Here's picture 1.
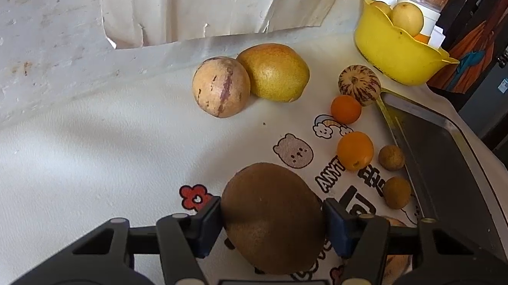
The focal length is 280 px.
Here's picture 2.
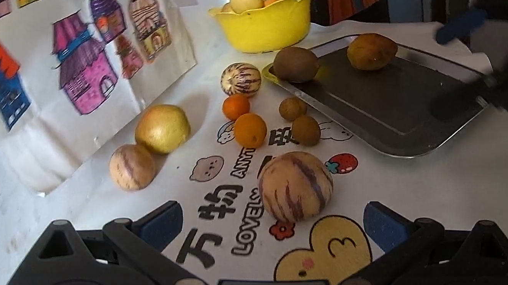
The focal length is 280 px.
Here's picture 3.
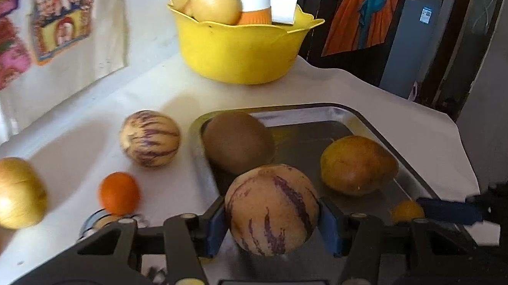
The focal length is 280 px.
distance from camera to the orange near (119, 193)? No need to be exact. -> 18 cm
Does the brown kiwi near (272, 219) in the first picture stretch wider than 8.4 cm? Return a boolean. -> False
